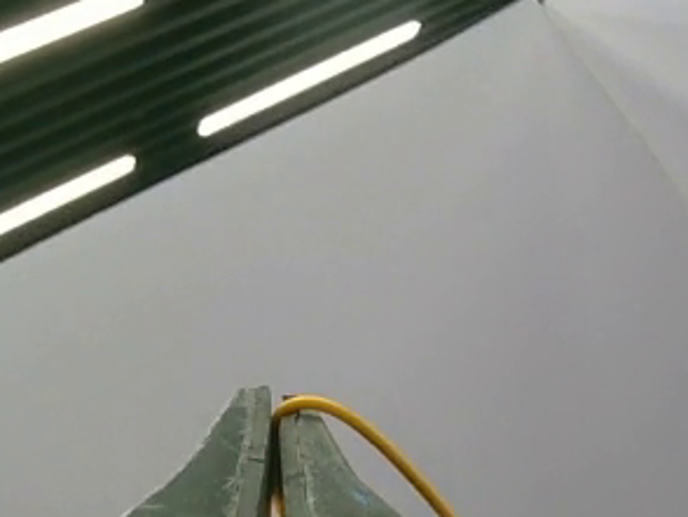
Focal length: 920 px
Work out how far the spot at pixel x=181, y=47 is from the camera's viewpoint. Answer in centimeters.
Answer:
Estimated at 297.6 centimeters.
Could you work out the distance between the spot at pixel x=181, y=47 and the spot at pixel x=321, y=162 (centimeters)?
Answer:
It comes to 224.5 centimeters.
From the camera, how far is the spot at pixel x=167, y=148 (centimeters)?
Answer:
347.6 centimeters or so.
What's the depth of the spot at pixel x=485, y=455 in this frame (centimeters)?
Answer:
80.5 centimeters from the camera.
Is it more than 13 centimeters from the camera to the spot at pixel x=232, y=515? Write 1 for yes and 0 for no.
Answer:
0
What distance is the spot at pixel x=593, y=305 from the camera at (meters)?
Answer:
It's roughly 0.893 meters from the lens.
